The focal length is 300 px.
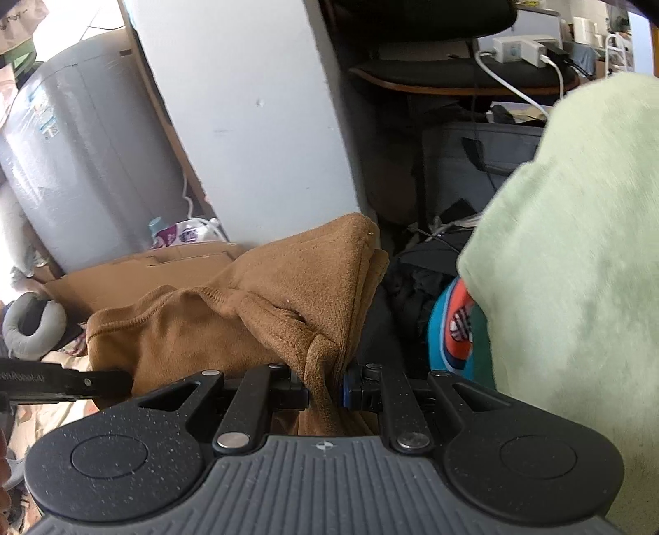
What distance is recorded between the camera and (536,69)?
434 millimetres

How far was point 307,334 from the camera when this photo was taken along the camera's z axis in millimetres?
127

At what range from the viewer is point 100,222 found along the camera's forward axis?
0.680 m

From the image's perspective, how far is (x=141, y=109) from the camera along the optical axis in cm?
73.3

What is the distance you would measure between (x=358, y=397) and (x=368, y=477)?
0.050 m

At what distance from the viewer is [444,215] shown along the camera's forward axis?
69.0 centimetres

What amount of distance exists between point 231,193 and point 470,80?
19.67 inches

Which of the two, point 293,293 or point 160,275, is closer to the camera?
point 293,293

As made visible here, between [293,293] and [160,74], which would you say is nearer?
[293,293]

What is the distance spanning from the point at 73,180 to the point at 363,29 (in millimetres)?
919

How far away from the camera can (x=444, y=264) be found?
18.07 inches

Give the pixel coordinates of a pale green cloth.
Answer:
(577, 263)

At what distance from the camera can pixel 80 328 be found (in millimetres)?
868

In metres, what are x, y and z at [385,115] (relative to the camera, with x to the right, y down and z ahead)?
(0.179, -0.509, 0.853)

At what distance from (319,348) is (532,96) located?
65.5 centimetres

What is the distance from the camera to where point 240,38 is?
0.342 metres

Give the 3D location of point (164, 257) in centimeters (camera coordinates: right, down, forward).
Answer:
(-38.1, -5.4, 65.6)

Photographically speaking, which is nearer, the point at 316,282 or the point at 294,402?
the point at 294,402
